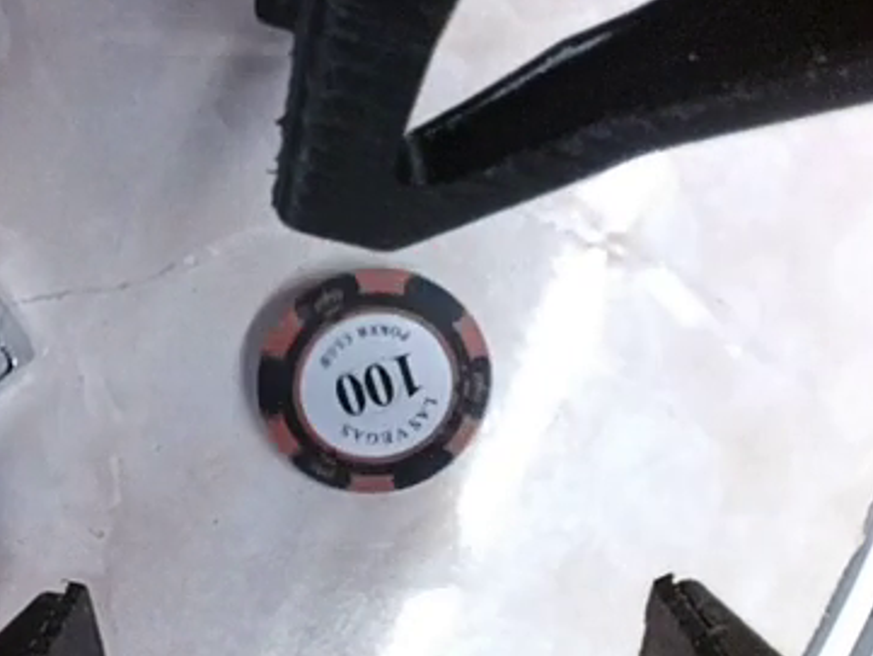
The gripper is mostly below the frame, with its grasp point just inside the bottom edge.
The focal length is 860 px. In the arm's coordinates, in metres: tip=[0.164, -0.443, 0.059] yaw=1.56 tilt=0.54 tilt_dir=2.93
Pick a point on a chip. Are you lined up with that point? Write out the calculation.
Chip: at (373, 366)
Where the gripper would land: (331, 519)
Error right in the image ≈ 0.008 m
Error up in the image ≈ 0.028 m
Image right, in the arm's axes = (cos(yaw), sin(yaw)) = (cos(1.56), sin(1.56)) = (0.011, 1.000)
Image up, in the arm's axes = (-sin(yaw), cos(yaw)) = (-1.000, 0.011)
Move = error right × image right + error up × image up = 0.008 × (0.011, 1.000) + 0.028 × (-1.000, 0.011) = (-0.028, 0.008) m
Target = tip + move = (0.164, -0.443) + (-0.028, 0.008) = (0.136, -0.435) m
Length of the move = √((-0.028)² + 0.008²) = 0.029 m
Lined up (within 0.02 m)? 0.029 ≥ 0.02, so no
